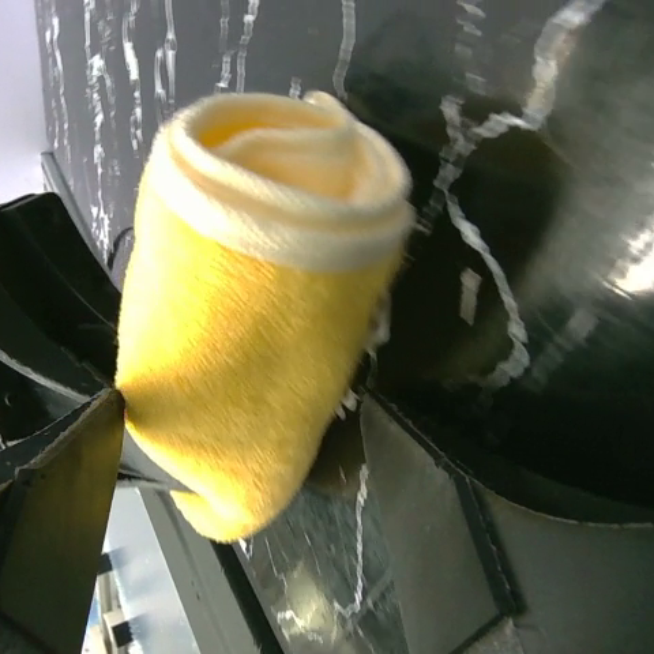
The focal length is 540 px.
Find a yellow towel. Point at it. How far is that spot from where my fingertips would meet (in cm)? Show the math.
Where the fingertips would meet: pixel (241, 402), depth ≈ 14.9 cm
Yellow towel: pixel (274, 214), depth ≈ 9.6 cm
Ahead = object depth − fingertip depth = 9.6 − 14.9 = -5.3 cm
Right of the fingertips ≈ 0.7 cm
Down from the fingertips ≈ -4.1 cm
Total distance = √(ahead² + right² + down²) = √((-5.3)² + 0.7² + (-4.1)²) = 6.7 cm
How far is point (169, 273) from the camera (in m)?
0.11
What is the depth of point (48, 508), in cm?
9.4
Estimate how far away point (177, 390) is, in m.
0.13
